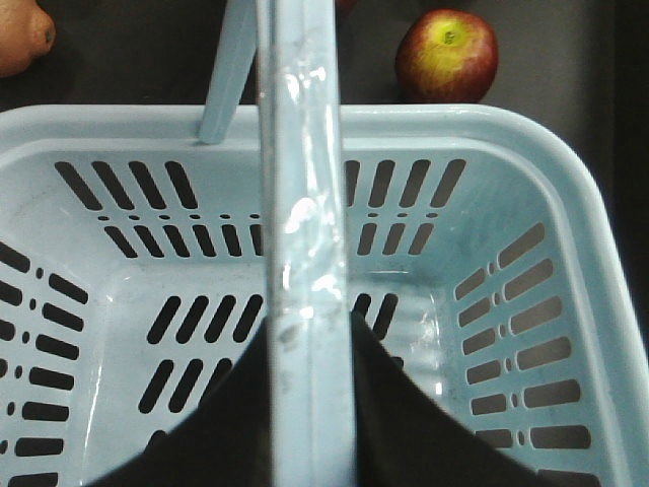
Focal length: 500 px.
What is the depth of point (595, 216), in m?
0.201
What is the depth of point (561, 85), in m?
0.440
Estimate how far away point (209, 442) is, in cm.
6.6
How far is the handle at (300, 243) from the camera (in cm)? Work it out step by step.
True span: about 1.4 cm
Edges: (264, 245), (345, 241)
Apparent span = sqrt((345 - 264)^2 + (245 - 241)^2) = 81 px
Distance from the camera = focal length * true span / apparent span = 500 * 1.4 / 81 = 8.6 cm
